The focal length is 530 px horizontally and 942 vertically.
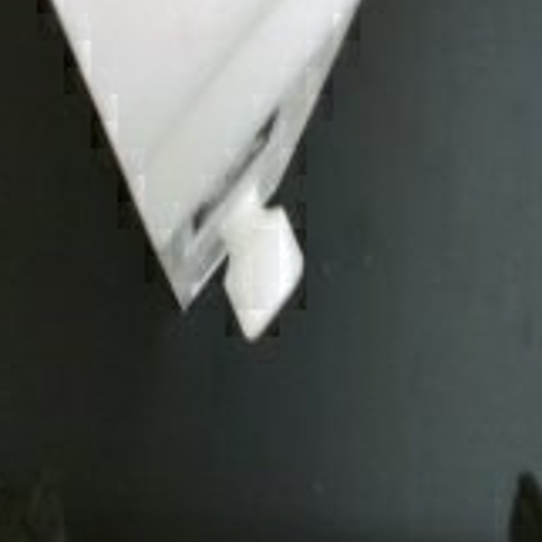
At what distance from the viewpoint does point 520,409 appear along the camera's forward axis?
0.685 feet

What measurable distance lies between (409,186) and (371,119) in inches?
0.80

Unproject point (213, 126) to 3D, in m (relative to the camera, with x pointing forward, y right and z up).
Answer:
(0.087, -0.009, 0.013)

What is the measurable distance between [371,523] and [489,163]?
0.300 feet

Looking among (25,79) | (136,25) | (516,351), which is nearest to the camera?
(136,25)

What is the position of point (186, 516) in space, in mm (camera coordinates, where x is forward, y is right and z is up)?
(188, -30, -49)

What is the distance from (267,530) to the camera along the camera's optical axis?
0.629 ft

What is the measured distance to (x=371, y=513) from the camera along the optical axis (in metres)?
0.20

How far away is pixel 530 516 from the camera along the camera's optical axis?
3.33 inches

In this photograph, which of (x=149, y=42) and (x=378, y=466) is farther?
(x=378, y=466)

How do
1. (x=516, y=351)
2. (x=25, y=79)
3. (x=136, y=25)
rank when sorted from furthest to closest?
(x=516, y=351) → (x=25, y=79) → (x=136, y=25)

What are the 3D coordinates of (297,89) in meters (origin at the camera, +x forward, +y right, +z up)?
(0.098, 0.005, 0.019)

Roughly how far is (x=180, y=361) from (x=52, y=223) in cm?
5.2

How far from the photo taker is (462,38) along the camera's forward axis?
21.2 centimetres

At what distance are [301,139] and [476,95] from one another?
72 mm

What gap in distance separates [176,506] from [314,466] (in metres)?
0.05

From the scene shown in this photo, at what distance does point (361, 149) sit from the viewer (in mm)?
203

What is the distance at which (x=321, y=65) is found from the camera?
0.334ft

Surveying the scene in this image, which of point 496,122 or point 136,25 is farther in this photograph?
point 496,122

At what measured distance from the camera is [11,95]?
0.18m

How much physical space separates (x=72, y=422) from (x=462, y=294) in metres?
0.15

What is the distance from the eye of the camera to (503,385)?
20.8cm

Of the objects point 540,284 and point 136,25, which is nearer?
point 136,25
